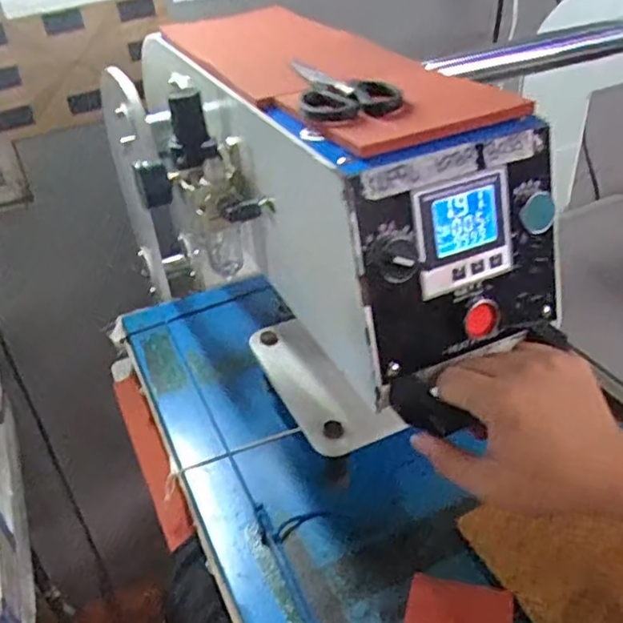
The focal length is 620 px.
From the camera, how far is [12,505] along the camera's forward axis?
819 millimetres

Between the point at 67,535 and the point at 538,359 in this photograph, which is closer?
the point at 538,359

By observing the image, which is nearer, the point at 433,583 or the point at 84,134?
the point at 433,583

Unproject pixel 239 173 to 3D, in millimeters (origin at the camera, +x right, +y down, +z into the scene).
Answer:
(-64, -121, 541)

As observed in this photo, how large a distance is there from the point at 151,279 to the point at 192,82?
1.139 feet

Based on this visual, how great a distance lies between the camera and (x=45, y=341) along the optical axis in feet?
3.571

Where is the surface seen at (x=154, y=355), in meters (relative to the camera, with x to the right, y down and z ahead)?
(-0.191, 0.053, 0.755)

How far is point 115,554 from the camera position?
111.0cm

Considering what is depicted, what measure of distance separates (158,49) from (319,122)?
378mm

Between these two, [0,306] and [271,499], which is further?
[0,306]

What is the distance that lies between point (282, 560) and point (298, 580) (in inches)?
0.88

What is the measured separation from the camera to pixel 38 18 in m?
0.839

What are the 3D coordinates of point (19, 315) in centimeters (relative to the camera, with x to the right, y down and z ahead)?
(-49.2, 0.6, 104.0)

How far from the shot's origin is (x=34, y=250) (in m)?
1.026

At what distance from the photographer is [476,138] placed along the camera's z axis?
15.28 inches

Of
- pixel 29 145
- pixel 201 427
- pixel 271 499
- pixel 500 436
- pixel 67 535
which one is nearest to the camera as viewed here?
pixel 500 436

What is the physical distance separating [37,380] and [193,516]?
0.645 m

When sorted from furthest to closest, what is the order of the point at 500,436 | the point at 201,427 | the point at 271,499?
the point at 201,427 → the point at 271,499 → the point at 500,436

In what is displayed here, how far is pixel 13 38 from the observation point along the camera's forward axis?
841mm

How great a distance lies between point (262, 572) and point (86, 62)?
739 millimetres

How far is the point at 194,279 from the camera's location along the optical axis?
0.924m

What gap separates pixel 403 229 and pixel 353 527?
0.952ft

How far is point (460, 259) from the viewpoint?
40.1 cm
